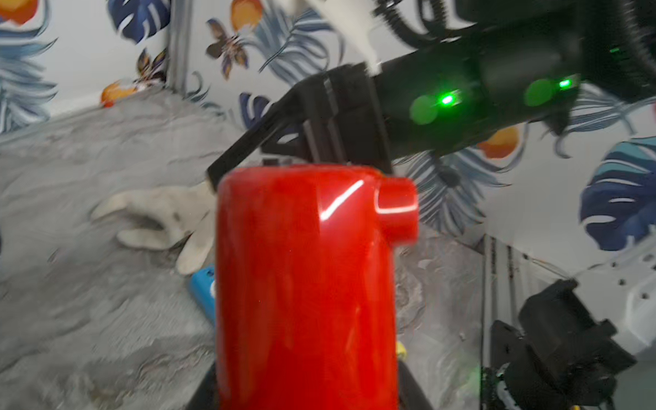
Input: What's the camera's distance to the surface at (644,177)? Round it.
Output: 57cm.
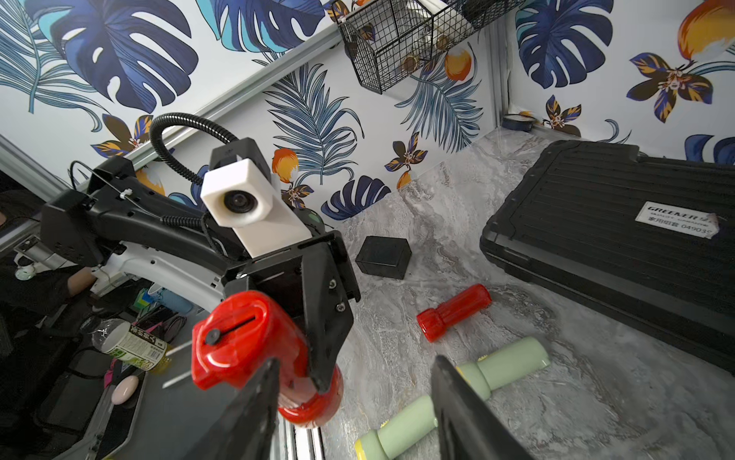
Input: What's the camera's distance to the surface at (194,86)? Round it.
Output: 54cm.
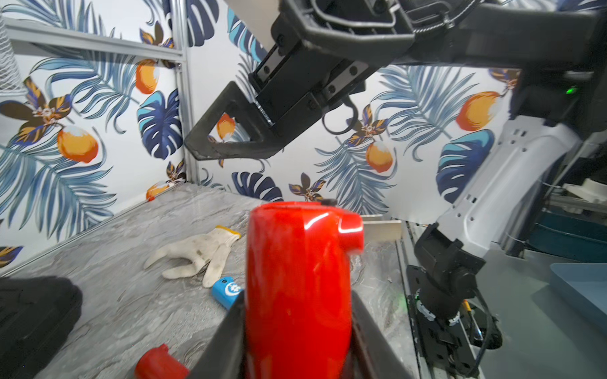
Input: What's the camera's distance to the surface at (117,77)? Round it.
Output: 55cm.
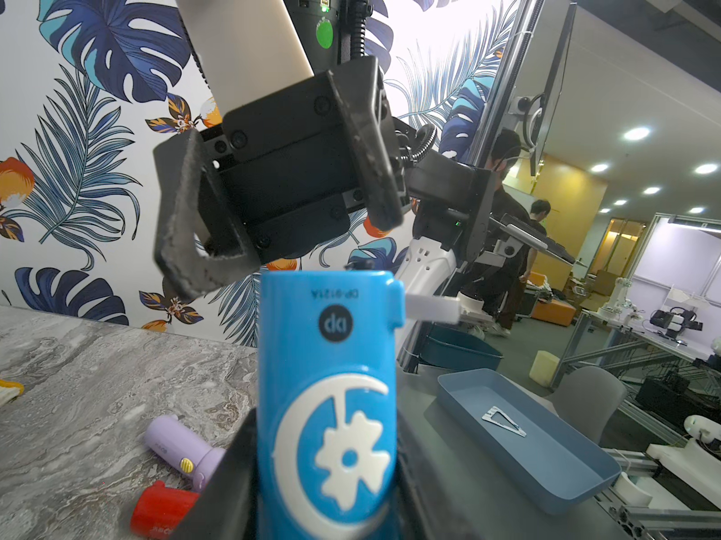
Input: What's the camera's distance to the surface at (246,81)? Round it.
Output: 13cm.
